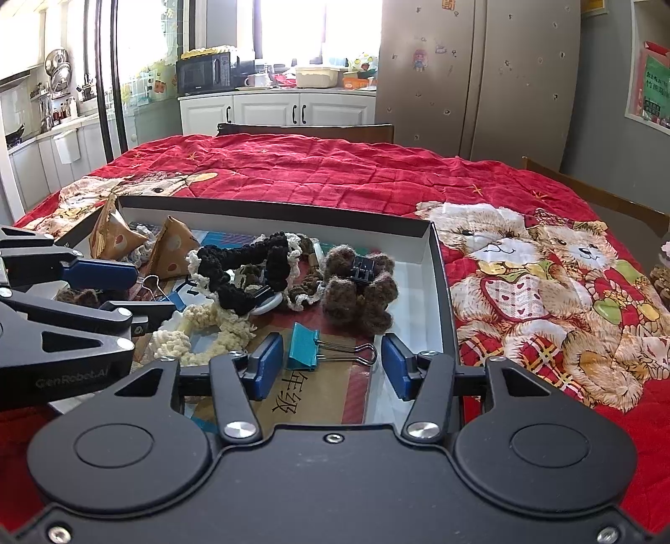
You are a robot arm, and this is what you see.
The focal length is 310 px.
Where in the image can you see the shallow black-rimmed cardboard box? column 434, row 251
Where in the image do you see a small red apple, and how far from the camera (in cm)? This photo doesn't show any small red apple.
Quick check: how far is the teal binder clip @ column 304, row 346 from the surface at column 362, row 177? That's roughly 29.8cm.
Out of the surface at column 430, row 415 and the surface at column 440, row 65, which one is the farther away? The surface at column 440, row 65 is farther.
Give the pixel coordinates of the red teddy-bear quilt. column 335, row 171
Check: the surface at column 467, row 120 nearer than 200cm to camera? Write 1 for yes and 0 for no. 1
